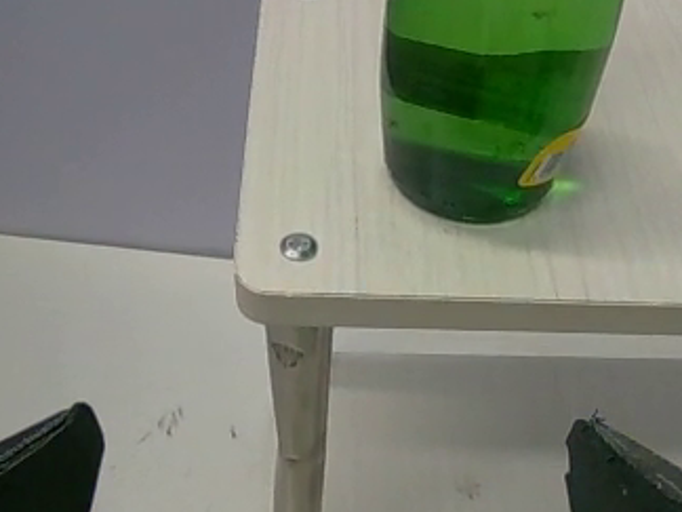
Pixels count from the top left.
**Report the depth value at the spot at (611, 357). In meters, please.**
About 0.62 metres.

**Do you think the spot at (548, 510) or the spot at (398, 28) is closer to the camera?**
The spot at (398, 28).

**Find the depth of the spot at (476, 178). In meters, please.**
About 0.26 metres.

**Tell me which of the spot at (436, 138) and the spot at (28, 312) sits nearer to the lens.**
The spot at (436, 138).

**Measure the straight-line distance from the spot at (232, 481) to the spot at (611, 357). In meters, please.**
About 0.30 metres.

